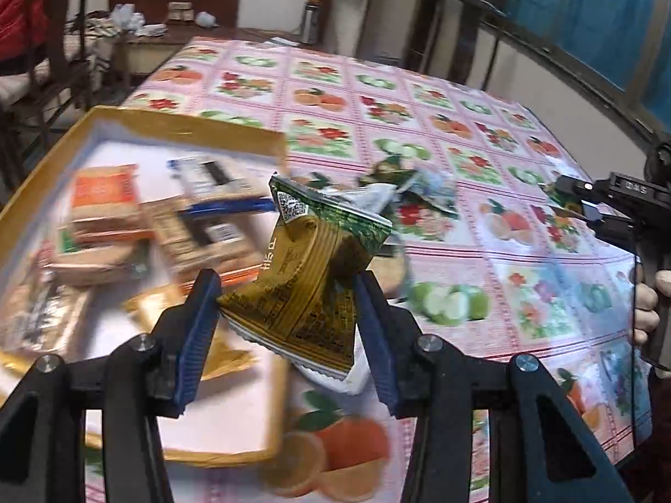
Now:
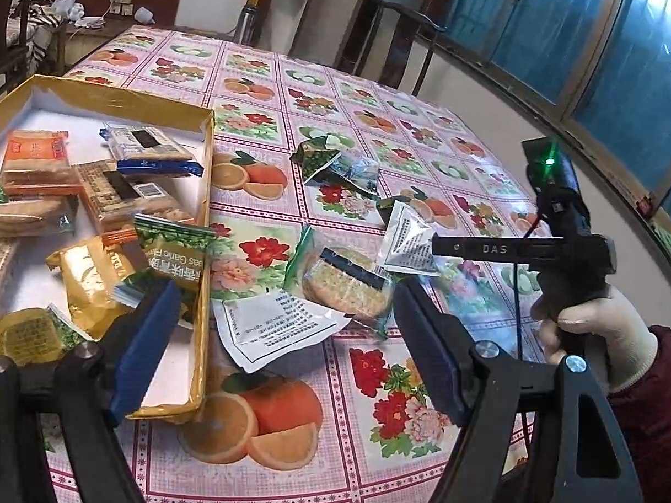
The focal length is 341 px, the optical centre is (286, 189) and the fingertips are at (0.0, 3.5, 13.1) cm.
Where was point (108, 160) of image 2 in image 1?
[180, 196]
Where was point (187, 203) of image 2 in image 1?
[263, 243]
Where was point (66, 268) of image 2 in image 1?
[142, 316]
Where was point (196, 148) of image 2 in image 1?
[268, 176]
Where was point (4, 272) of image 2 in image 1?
[79, 321]
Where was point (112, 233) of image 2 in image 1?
[188, 283]
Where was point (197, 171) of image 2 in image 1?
[270, 208]
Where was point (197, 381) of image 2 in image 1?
[270, 431]
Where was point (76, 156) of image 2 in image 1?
[147, 192]
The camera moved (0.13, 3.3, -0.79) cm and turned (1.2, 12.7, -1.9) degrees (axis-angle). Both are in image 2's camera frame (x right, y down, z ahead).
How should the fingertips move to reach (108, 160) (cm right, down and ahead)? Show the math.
In image 1: (180, 196)
Lens distortion: too large to triangulate
Depth ≈ 27.0 cm
Right of the camera ≈ -15.6 cm
Down from the camera ≈ -2.5 cm
Offset = (right, down, depth) − fingertips = (-15.6, -2.5, 27.0) − (0.0, 3.5, 13.1) = (-15.6, -6.0, 13.9) cm
Would the fingertips close on that exact spot? no
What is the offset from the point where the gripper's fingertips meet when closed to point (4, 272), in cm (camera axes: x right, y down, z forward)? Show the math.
In image 1: (79, 321)
Lens distortion: too large to triangulate
Depth ≈ 15.4 cm
Right of the camera ≈ -17.7 cm
Down from the camera ≈ 5.2 cm
Offset = (right, down, depth) − fingertips = (-17.7, 5.2, 15.4) − (0.0, 3.5, 13.1) = (-17.7, 1.7, 2.3) cm
Would the fingertips close on that exact spot? no
